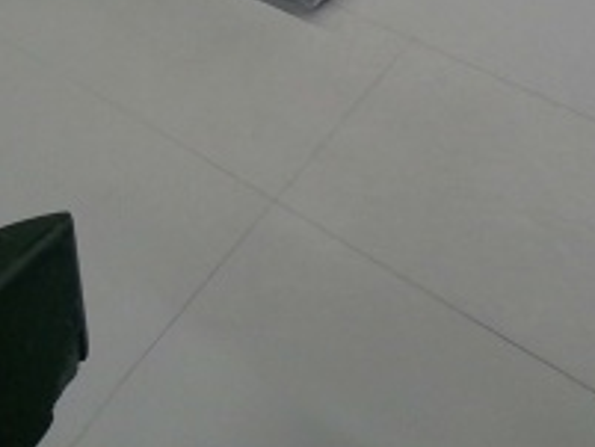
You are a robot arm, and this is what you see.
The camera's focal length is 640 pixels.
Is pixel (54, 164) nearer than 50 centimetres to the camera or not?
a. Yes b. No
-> a
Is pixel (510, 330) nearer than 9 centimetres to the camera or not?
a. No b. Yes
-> a
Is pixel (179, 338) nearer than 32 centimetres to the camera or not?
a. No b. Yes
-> b
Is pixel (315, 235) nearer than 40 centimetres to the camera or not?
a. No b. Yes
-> b
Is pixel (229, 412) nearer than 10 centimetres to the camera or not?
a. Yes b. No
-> b
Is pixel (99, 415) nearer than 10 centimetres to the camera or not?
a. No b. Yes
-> a
